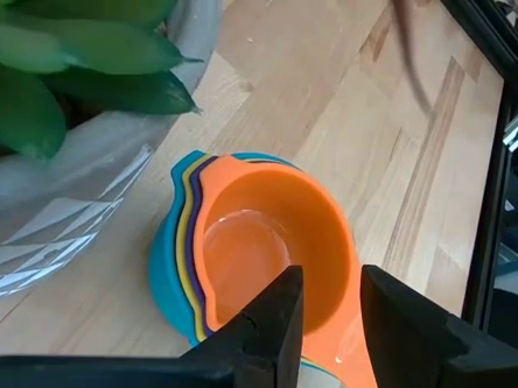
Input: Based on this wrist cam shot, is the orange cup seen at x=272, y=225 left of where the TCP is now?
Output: yes
